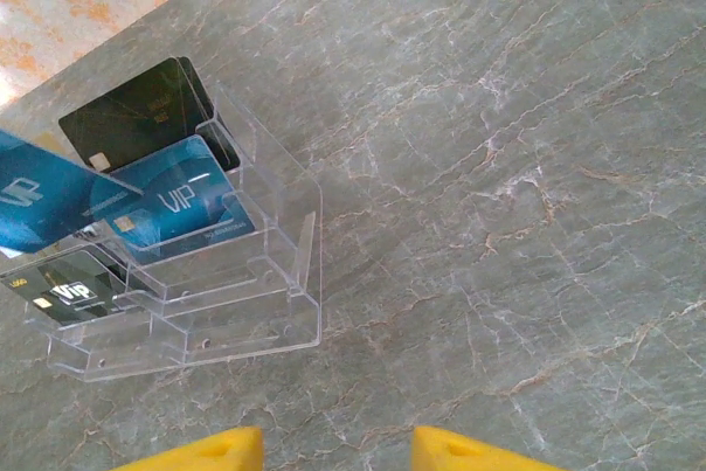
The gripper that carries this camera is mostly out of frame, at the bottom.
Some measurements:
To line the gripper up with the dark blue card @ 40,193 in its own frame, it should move 0.111 metres to the left and 0.026 metres up.
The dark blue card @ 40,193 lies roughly 0.150 metres from the fingertips.
